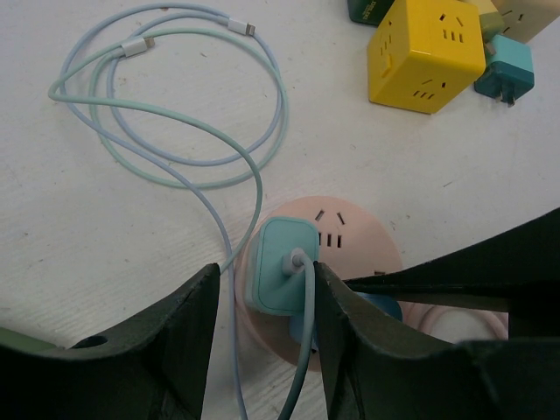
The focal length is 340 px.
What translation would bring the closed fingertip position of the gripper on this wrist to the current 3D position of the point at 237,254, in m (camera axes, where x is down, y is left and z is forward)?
(0.002, 0.022, 0.066)

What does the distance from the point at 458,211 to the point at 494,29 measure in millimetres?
153

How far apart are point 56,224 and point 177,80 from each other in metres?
0.122

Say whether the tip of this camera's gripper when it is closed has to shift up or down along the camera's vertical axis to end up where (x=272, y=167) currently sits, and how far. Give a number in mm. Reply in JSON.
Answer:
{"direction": "up", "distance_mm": 56}

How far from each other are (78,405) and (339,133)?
236 millimetres

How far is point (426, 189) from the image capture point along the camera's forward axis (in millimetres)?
262

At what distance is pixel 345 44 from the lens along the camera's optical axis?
281 mm

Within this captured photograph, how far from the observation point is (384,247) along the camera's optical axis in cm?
20.7

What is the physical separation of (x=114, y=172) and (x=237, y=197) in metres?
0.078

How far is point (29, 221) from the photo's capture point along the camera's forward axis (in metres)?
0.192

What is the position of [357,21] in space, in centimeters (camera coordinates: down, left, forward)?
(-16.2, -6.1, 28.7)

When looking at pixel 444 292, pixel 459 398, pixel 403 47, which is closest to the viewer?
pixel 459 398

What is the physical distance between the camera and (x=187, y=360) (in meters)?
0.096

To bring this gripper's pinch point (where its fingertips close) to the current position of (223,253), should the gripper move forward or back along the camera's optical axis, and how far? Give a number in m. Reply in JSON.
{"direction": "forward", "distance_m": 0.065}

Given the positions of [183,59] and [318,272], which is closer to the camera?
[318,272]

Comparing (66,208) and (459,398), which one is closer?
(459,398)

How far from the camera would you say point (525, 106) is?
0.312 meters

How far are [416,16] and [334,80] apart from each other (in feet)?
0.232

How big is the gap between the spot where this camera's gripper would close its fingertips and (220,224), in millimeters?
77

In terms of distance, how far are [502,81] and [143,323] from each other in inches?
12.92

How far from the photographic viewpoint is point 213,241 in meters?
0.214

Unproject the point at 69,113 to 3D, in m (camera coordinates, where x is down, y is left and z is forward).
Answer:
(-0.063, 0.137, 0.214)

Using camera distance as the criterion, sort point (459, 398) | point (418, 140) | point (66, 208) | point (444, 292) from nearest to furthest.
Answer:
1. point (459, 398)
2. point (444, 292)
3. point (66, 208)
4. point (418, 140)

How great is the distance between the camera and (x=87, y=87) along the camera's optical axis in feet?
0.723

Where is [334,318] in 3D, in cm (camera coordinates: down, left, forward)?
(2.9, -1.3, 9.3)

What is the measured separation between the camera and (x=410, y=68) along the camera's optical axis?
0.756 ft

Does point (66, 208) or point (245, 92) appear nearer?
point (66, 208)
